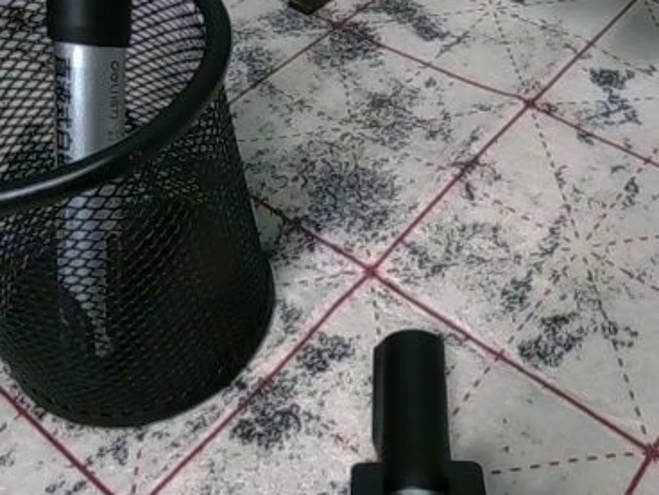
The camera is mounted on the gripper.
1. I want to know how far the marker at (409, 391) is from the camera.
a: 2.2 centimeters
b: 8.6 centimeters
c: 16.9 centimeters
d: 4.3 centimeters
c
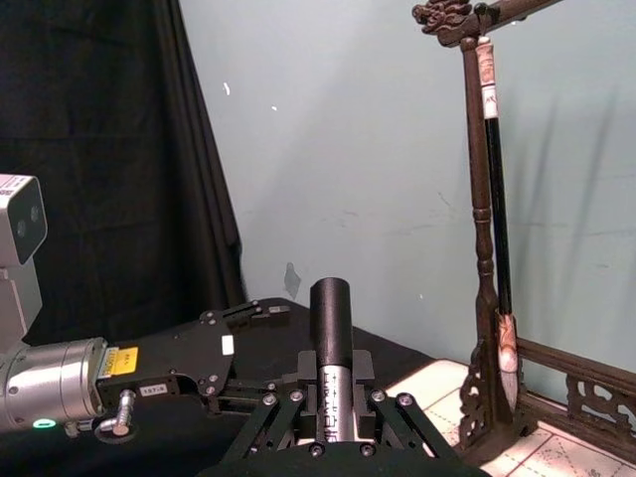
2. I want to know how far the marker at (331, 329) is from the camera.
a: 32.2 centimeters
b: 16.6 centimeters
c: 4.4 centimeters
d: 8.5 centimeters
b
